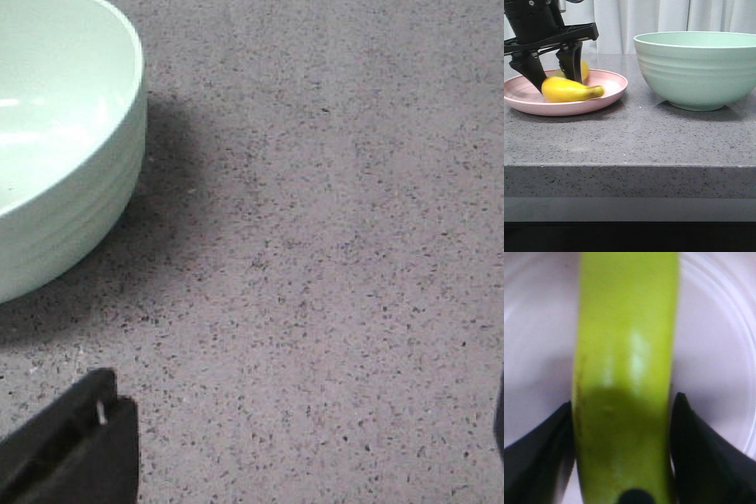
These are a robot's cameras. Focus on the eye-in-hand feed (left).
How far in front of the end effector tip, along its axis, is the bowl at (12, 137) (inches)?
About 11.0in, forward only.
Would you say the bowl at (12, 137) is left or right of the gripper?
The bowl at (12, 137)? left.
